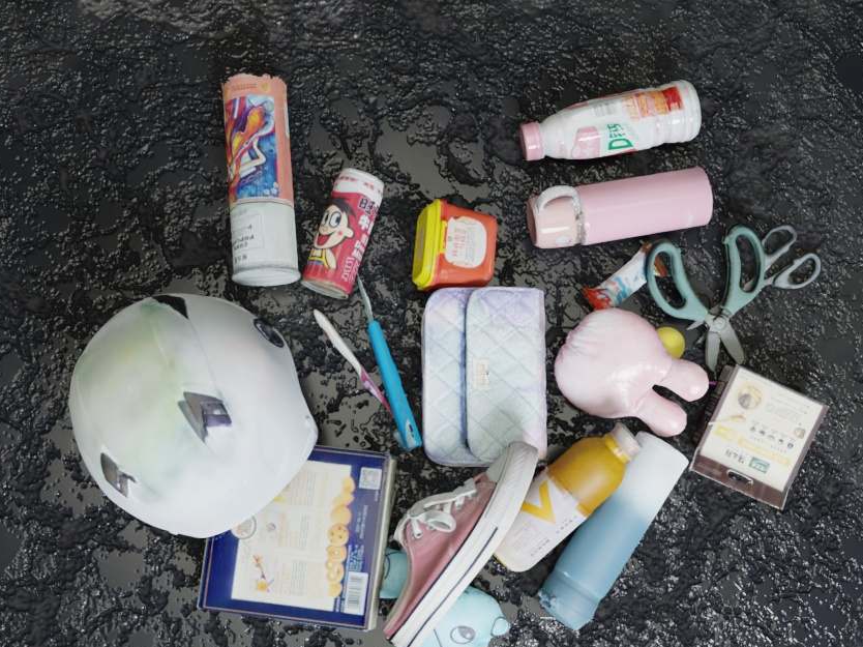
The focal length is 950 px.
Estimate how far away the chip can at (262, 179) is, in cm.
101.5
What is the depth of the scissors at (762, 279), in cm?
108.6
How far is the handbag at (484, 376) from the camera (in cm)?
101.5
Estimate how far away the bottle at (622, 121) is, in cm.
106.4
